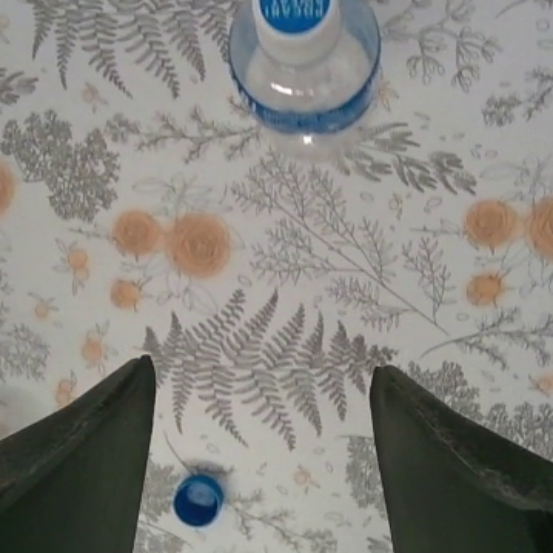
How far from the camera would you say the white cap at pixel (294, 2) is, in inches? Estimated at 8.1 inches.
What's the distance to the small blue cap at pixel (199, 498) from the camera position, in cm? The depth is 39.0 centimeters.
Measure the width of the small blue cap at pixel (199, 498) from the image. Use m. Somewhere near 0.030 meters.
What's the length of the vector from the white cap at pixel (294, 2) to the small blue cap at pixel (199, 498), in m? 0.300 meters or so.
